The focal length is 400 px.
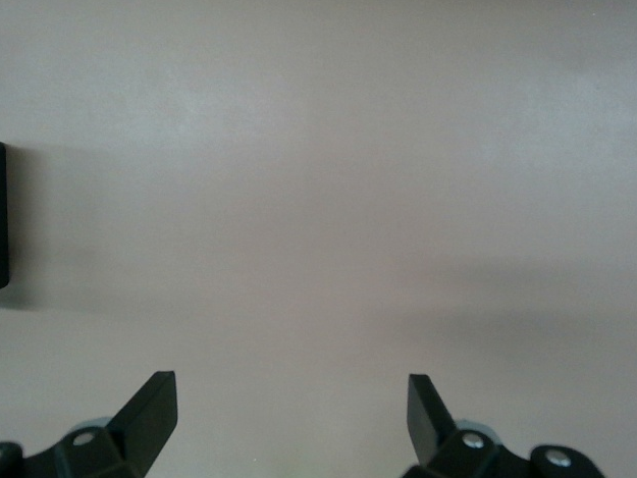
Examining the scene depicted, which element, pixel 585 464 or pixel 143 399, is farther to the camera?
pixel 143 399

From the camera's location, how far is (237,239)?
23.05 inches

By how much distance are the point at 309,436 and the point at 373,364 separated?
165 millimetres

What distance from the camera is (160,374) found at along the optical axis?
0.156m

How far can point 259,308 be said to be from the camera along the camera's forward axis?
0.603 metres

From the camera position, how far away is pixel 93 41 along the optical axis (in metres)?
0.546

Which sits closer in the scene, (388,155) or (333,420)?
(388,155)

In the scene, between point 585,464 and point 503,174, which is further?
point 503,174

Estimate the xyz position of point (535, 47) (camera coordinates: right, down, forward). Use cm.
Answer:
(28.7, -25.3, 51.4)

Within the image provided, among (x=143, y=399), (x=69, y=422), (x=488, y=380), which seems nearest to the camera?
(x=143, y=399)

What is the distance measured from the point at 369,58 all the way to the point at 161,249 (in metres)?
0.405

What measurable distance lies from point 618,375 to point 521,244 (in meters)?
0.260

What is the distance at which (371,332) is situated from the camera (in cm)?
60.0

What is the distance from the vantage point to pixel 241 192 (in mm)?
572

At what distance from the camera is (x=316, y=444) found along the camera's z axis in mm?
641

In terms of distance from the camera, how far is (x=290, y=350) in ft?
2.010

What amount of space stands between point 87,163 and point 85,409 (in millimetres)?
405

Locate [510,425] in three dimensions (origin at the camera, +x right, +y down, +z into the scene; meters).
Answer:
(0.303, 0.296, 0.615)

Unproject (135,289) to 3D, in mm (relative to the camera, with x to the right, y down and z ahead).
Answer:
(-284, 79, 610)

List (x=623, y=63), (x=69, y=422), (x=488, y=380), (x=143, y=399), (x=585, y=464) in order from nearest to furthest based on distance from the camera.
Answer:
(x=585, y=464) → (x=143, y=399) → (x=623, y=63) → (x=488, y=380) → (x=69, y=422)

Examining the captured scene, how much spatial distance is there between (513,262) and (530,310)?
0.080 metres

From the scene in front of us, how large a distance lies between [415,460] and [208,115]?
2.048 ft

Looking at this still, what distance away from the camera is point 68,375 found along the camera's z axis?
25.34 inches
